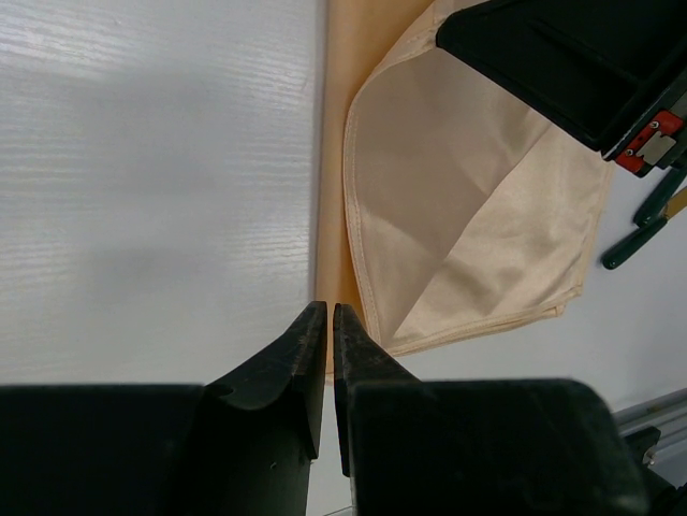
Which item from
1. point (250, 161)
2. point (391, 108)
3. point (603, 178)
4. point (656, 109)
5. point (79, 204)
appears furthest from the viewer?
point (603, 178)

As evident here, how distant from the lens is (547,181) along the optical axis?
0.30 metres

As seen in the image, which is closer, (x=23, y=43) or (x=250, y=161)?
(x=23, y=43)

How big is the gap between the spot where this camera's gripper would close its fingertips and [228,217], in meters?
0.09

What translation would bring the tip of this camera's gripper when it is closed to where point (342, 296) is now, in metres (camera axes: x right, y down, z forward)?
(0.004, 0.003, 0.103)

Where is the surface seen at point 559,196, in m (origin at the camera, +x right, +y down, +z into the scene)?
(0.159, -0.051, 0.311)

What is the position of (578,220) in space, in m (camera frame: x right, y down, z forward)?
(0.184, -0.034, 0.331)

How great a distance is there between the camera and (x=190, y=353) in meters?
0.23

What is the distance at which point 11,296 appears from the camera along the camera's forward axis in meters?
0.18

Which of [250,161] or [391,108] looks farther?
[391,108]

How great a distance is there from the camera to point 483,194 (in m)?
0.28

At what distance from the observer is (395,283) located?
0.27 metres

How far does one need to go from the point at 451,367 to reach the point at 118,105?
276mm

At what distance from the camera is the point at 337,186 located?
0.750 feet

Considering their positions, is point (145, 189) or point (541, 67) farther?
point (145, 189)

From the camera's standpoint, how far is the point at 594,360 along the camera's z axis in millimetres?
424

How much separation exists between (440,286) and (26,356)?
0.23 metres

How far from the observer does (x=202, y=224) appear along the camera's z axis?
0.674 ft

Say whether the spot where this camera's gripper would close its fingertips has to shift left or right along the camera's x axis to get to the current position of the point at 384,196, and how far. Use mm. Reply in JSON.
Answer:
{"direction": "right", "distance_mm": 28}

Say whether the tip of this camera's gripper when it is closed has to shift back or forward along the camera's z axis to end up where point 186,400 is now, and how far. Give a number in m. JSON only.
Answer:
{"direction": "back", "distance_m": 0.116}

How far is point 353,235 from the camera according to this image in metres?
0.24

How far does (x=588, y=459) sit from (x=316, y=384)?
0.06 meters

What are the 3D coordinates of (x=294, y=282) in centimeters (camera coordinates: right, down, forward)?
(-2.9, 1.0, 23.9)

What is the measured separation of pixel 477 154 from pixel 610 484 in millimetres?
253

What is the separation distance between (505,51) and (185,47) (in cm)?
13.1

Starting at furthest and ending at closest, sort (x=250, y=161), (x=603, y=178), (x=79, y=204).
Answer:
(x=603, y=178) → (x=250, y=161) → (x=79, y=204)

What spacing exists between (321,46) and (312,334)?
0.15 metres
